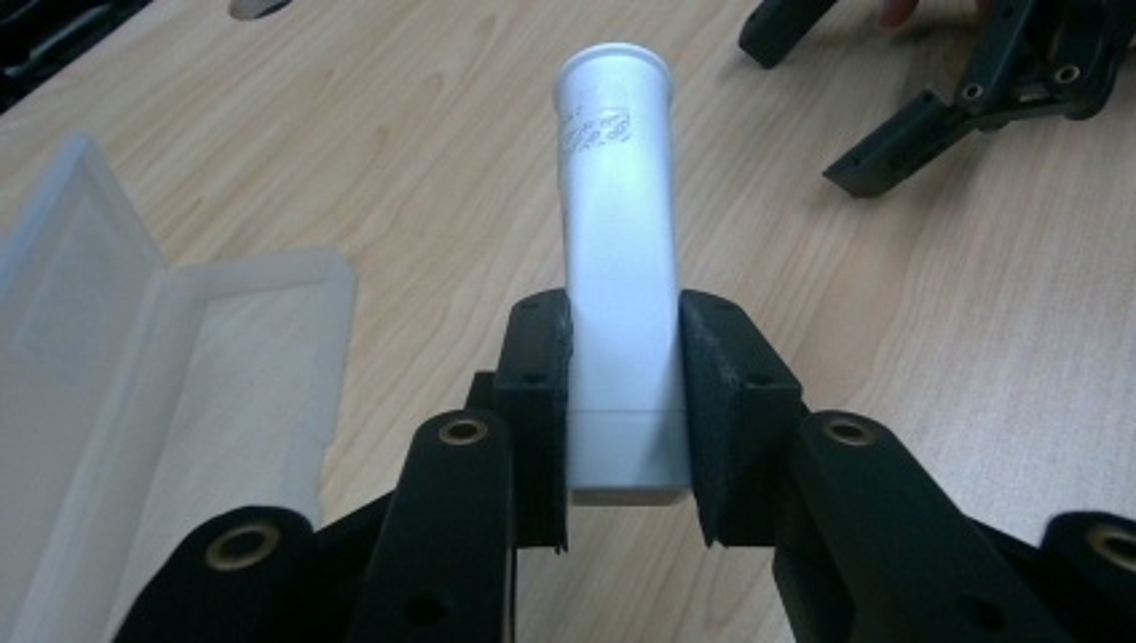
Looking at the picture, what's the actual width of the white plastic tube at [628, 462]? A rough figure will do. Approximately 2 cm.
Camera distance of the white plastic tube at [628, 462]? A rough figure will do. Approximately 9 cm.
